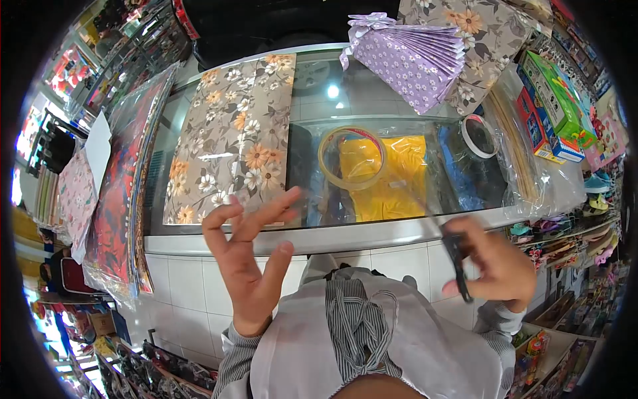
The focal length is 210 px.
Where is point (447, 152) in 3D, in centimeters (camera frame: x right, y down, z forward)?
(28.4, -12.3, 39.6)

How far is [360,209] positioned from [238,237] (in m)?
0.278

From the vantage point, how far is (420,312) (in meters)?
0.233

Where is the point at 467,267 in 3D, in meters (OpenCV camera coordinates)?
(0.183, 0.078, 0.204)

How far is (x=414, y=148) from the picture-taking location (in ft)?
1.397

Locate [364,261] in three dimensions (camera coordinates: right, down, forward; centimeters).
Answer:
(25.6, 34.9, 124.8)

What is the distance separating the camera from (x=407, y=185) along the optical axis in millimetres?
417

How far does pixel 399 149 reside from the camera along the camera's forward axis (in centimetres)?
44.0

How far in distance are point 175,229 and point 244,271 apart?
166 mm

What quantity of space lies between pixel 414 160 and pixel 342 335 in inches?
15.44

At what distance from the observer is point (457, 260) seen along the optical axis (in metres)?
0.169

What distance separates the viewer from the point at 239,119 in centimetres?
27.7

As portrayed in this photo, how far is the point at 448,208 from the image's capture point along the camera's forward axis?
400mm

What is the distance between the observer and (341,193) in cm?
42.6

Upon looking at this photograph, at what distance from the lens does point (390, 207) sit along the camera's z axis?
0.403 meters

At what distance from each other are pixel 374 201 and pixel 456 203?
197 millimetres
